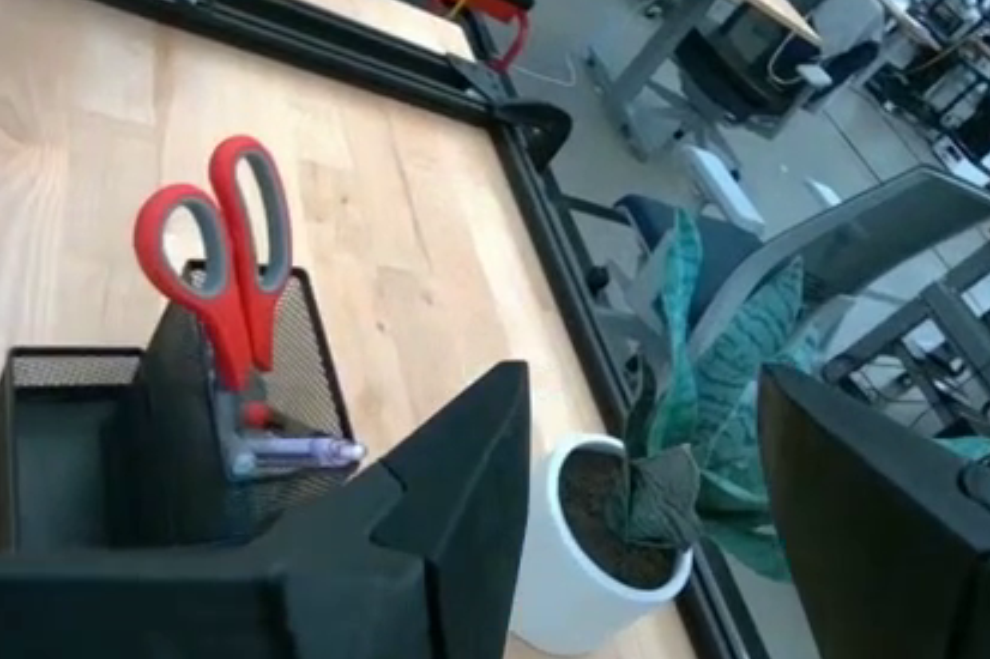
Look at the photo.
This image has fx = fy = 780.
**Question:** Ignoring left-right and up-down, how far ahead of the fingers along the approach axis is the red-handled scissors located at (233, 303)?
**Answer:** 18.6 cm along the approach axis.

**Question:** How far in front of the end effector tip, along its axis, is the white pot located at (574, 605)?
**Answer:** About 20.4 cm.

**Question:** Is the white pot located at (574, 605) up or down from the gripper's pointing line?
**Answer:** In the gripper's frame, the vertical direction toward the white pot located at (574, 605) is down.

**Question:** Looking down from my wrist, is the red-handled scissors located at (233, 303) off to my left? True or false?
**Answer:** True

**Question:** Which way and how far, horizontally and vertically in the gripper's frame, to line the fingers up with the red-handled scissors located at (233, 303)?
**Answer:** Move the gripper 14.3 cm to the left and 6.8 cm down.

